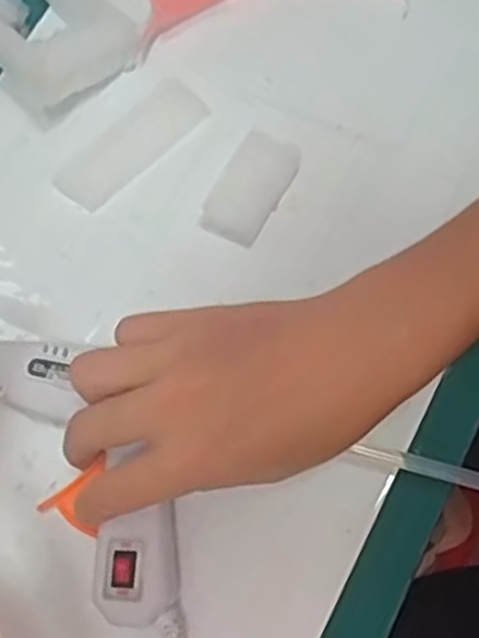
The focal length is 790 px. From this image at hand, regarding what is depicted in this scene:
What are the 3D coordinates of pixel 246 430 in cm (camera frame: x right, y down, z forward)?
(0.3, 4.2, 29.9)

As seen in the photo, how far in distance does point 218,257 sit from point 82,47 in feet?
0.437

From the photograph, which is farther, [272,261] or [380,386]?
[272,261]

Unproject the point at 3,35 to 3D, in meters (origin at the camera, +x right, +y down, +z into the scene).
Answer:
(-0.121, -0.146, 0.417)

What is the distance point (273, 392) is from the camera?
30.0cm

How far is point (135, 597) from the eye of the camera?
1.113 ft

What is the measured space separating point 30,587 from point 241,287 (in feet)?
0.578

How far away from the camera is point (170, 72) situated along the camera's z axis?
1.476ft

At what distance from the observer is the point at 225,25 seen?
0.453m

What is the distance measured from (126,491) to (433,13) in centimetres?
31.5

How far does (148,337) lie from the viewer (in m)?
0.328

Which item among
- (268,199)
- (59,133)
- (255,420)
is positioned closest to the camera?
(255,420)

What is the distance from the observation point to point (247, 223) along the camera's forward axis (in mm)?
401

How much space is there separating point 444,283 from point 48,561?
225 mm

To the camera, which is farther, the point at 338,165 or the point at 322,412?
the point at 338,165

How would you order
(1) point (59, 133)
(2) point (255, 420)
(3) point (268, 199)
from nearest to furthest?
(2) point (255, 420) → (3) point (268, 199) → (1) point (59, 133)

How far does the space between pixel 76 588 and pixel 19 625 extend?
0.095 ft

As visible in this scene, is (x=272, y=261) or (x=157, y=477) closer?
(x=157, y=477)

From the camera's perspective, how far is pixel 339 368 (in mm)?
300

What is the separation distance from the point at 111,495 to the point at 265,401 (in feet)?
0.237

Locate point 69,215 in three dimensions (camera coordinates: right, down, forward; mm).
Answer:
(-91, -56, 434)

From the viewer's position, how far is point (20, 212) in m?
0.439

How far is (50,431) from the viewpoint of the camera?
1.294ft
